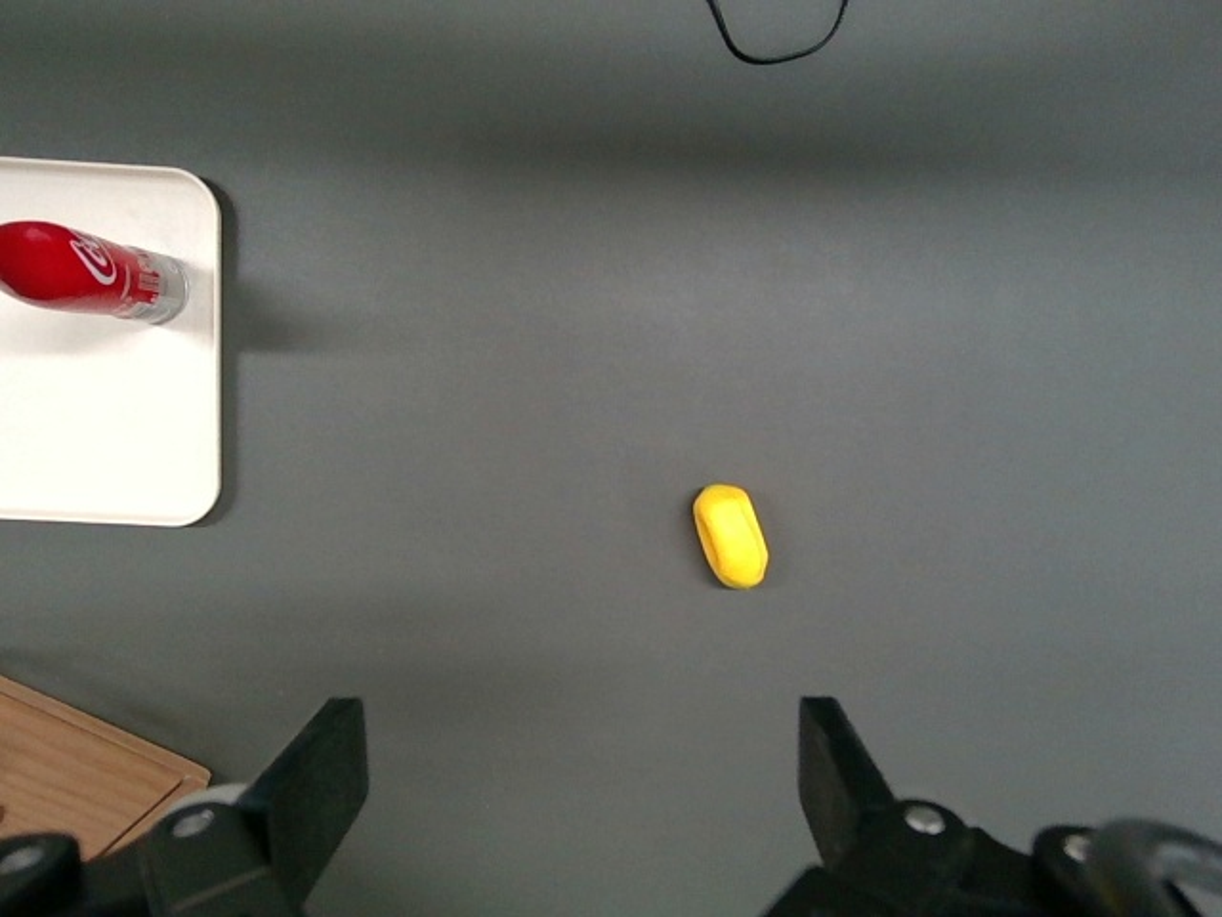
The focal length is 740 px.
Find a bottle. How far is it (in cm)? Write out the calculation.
Position in the image: (62, 268)
Edges: (85, 313), (97, 237)
Apparent size = √((97 - 85)² + (313 - 237)²) = 77 px
Actual size ≈ 4.9 cm
Distance from the camera = focal length · actual size / apparent size = 740 · 4.9 / 77 = 47.1 cm
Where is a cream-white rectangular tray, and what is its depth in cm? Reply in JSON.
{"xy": [107, 400], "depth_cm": 56.0}
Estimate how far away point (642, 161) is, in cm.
55.8
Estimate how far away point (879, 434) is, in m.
0.585
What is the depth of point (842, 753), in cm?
11.5
